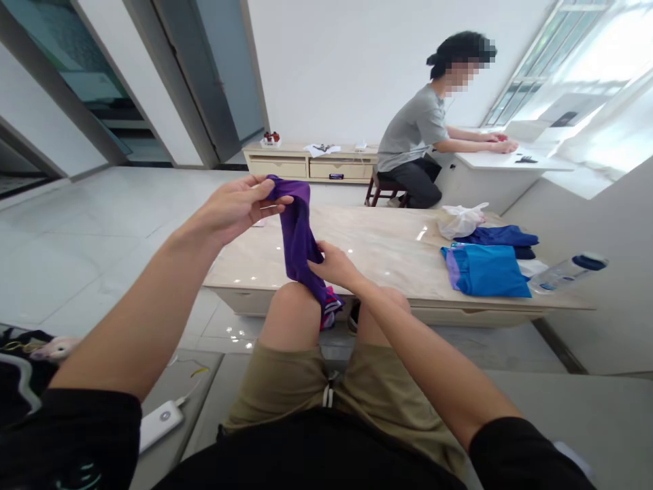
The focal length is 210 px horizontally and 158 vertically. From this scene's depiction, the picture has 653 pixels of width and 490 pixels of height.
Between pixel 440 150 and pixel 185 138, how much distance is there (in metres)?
2.670

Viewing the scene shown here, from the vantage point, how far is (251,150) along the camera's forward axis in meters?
2.119

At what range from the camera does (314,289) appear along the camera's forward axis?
48.4 cm

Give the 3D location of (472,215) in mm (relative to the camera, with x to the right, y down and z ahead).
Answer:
(623, -168, 924)

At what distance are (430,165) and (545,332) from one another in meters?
1.404

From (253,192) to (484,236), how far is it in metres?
1.000

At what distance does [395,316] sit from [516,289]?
671mm

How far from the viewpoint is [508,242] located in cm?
87.1

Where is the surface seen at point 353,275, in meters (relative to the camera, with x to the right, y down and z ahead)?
(0.048, 0.073, 0.386)

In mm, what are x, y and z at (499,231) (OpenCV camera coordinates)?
(751, -76, 944)

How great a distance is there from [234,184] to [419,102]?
143.9 cm

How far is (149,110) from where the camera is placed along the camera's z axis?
209.0cm

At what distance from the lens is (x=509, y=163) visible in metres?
1.099

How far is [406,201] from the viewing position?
1685 mm

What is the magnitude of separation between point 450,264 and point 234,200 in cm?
83.8

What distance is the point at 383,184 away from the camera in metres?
1.524

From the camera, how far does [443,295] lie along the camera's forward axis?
0.722 m

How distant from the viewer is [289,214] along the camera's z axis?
376 mm
